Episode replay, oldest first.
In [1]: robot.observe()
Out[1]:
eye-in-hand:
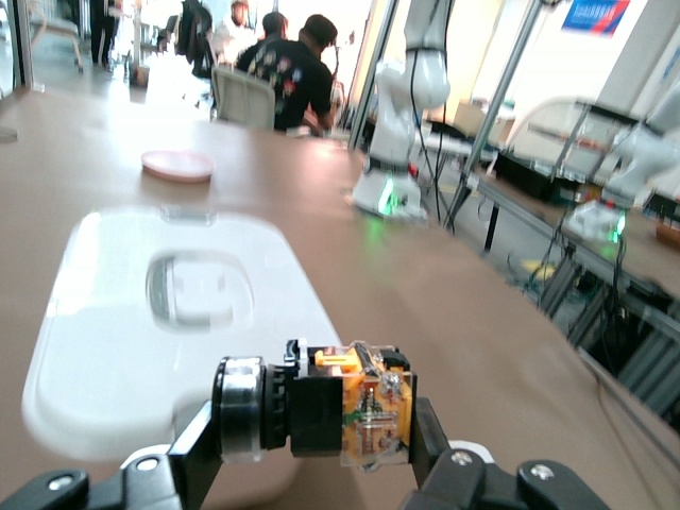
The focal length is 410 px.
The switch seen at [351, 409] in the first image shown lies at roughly 5.3in from the camera.
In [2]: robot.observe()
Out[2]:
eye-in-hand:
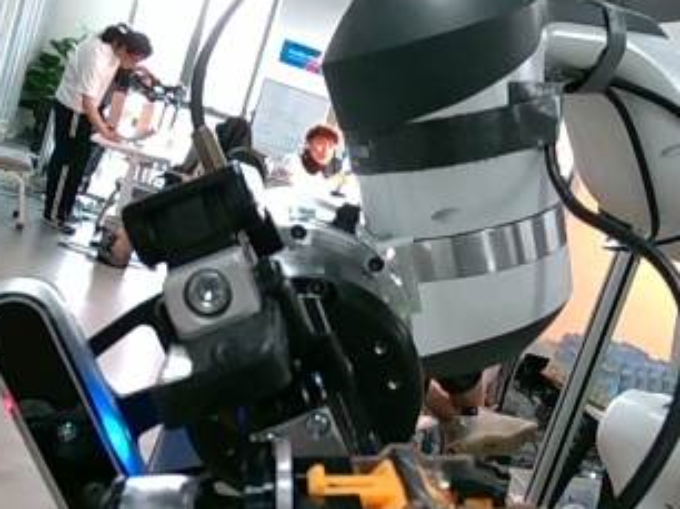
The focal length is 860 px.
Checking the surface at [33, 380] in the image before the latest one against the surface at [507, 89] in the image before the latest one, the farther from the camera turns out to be the surface at [507, 89] in the image before the latest one.
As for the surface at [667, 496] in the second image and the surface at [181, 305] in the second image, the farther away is the surface at [667, 496] in the second image.
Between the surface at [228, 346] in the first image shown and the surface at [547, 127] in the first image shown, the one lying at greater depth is the surface at [547, 127] in the first image shown.
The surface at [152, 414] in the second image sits 11.2in from the camera.
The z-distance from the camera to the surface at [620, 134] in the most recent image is 22.9in.
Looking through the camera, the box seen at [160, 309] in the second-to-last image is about 13.8in away.
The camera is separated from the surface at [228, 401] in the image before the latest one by 5.1in.
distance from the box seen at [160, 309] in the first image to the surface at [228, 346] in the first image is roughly 2.9in
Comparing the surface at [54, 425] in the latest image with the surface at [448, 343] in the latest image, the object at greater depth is the surface at [448, 343] in the latest image.
